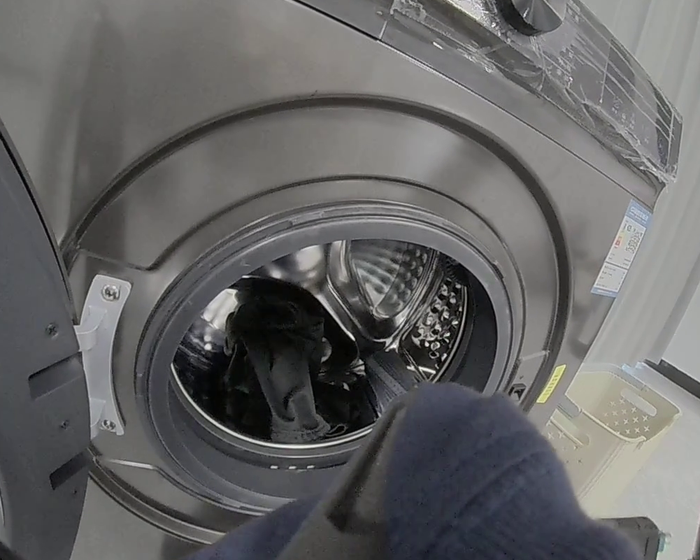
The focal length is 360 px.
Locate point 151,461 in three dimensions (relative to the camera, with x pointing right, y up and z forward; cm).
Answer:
(-16.8, -15.4, 28.4)

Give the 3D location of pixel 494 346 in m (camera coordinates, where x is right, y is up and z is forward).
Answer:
(0.137, -0.069, 0.338)

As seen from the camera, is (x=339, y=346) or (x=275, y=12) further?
(x=339, y=346)

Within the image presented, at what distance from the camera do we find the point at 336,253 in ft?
1.815

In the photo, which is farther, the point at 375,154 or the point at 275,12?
the point at 375,154

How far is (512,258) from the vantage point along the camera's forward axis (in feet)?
0.966

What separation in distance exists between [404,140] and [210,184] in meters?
0.121

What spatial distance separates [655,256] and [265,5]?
6.258 ft

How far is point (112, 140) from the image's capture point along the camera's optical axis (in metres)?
0.174

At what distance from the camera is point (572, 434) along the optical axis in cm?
61.5

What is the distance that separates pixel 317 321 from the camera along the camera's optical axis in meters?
0.570

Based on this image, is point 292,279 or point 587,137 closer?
point 587,137

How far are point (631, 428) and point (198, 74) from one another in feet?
3.742

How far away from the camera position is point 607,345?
1.502 meters

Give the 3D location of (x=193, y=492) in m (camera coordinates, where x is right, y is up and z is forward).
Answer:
(-0.146, -0.195, 0.310)

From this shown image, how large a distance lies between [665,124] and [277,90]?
0.392 m

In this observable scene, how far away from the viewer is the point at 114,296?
0.708ft

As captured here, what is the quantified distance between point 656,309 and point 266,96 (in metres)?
2.230

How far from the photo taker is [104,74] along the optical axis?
15.6cm

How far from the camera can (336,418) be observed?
0.501m

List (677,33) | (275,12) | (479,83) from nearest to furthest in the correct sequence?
(275,12) → (479,83) → (677,33)

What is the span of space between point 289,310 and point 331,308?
0.101m

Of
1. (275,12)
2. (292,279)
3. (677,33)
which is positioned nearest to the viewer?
(275,12)
